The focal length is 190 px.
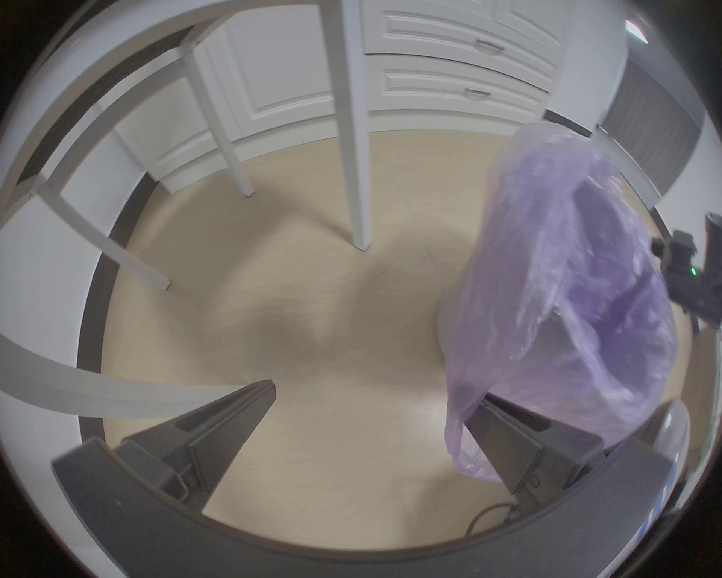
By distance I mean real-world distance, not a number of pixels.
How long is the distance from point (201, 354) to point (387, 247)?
1.357 ft

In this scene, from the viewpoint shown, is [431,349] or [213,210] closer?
[431,349]

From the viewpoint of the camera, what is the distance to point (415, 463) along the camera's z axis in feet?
0.71

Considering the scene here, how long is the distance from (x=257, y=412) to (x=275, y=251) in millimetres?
354

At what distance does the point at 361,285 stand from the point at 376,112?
1.957ft

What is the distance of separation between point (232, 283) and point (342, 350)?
0.857 ft

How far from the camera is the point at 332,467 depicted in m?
0.22

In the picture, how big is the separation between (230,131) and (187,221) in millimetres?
309

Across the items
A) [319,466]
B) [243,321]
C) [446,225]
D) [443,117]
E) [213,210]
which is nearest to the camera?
[319,466]

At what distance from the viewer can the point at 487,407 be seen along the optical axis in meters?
0.06

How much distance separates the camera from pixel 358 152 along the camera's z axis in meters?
0.19

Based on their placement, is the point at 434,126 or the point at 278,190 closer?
the point at 278,190

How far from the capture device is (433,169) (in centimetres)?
46.4

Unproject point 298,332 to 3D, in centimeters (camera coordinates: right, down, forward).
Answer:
(-10.4, 7.0, 30.7)

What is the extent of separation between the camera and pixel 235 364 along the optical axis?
0.29 meters

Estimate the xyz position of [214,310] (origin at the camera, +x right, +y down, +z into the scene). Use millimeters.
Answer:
(-292, 40, 329)

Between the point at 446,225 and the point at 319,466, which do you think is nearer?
the point at 319,466

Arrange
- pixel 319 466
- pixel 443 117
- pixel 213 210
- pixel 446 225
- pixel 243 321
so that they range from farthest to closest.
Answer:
pixel 443 117
pixel 213 210
pixel 446 225
pixel 243 321
pixel 319 466

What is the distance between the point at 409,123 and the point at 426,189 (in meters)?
0.36

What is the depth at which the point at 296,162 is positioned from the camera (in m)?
0.51

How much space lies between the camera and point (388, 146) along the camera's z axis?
0.52 meters

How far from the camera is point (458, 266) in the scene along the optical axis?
0.34 meters

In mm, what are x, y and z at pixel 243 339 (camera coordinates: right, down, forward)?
(-206, 87, 304)
